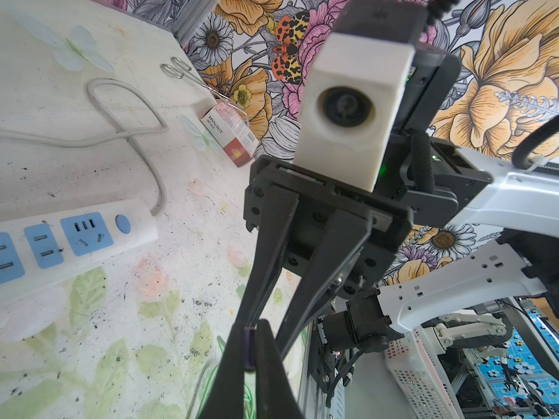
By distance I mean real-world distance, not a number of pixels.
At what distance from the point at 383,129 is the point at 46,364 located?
0.263 m

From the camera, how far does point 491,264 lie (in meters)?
0.371

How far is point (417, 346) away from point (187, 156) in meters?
0.738

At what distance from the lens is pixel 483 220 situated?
27.0 cm

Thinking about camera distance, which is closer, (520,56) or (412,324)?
(412,324)

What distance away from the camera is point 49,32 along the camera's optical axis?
0.906 ft

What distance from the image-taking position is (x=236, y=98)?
2.300 feet

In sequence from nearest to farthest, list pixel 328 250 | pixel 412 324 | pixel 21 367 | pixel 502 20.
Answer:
pixel 328 250
pixel 21 367
pixel 412 324
pixel 502 20

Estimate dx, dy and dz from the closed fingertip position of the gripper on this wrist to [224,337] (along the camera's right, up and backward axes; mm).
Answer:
(-63, -108, -210)

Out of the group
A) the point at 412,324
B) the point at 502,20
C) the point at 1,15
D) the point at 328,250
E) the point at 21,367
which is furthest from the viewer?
the point at 502,20

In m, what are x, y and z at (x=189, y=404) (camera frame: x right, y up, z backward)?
(-0.092, -0.184, -0.234)

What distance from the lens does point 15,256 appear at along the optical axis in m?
0.148

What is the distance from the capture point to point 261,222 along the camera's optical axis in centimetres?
13.4

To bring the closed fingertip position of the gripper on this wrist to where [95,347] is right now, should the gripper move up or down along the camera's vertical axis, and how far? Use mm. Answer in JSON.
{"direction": "down", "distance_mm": 63}

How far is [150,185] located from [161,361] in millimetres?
202

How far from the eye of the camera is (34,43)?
0.252 metres

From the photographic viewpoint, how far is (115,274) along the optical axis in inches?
8.84

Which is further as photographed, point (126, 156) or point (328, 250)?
point (126, 156)

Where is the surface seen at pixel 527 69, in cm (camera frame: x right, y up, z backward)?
(51.6, 27.7, -55.2)

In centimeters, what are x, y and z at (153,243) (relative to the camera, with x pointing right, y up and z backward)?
(-15.7, -3.9, -27.6)

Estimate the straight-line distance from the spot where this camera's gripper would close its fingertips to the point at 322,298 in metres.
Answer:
0.062

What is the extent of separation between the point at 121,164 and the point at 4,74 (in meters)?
0.134

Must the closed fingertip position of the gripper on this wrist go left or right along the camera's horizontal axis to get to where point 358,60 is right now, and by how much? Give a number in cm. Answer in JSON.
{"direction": "right", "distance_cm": 4.0}

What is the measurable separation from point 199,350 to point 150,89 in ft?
1.345

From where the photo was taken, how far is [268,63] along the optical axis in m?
0.650
